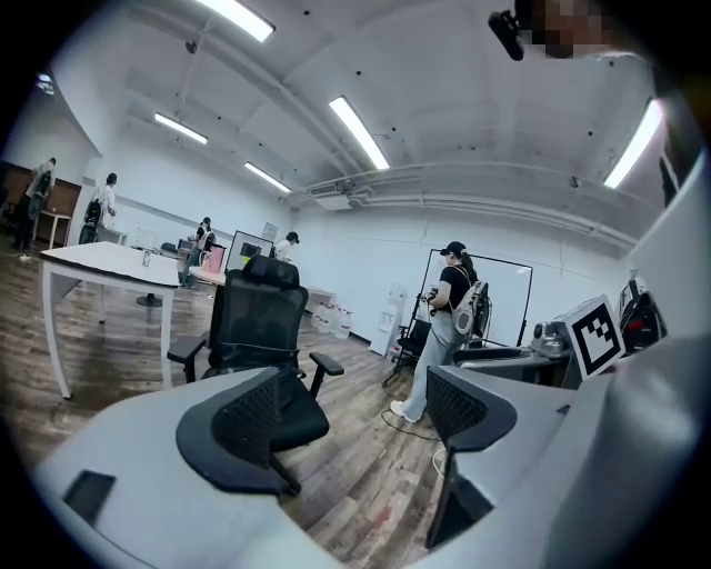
- Find a standing person. Give the pixel, then the depth in centimetres.
- (450, 322), 119 centimeters
- For this image, is the camera closer to the spot at pixel (362, 211) or not, when compared with the spot at pixel (361, 318)? (yes/no)
- no
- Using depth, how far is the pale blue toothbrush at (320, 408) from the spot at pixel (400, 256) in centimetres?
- I can't find the pale blue toothbrush in this picture.
- Locate a chair and estimate the distance from the camera (centimetres).
- (258, 322), 87 centimeters
- How much distance separates the camera from the spot at pixel (496, 197) in centimetres?
- about 233 centimeters
